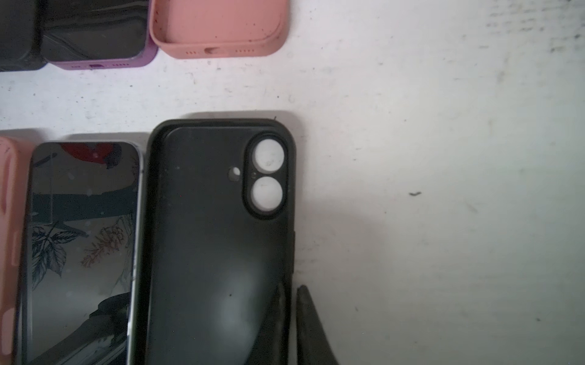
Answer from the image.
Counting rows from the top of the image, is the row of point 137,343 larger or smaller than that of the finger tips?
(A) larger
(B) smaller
A
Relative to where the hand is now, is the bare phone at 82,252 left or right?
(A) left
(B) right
A
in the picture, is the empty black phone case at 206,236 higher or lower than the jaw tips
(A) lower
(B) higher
B
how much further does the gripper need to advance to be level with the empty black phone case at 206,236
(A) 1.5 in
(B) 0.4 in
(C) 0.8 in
C
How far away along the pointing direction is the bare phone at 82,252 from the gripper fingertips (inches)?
0.7 in
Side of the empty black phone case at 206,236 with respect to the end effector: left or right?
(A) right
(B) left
B
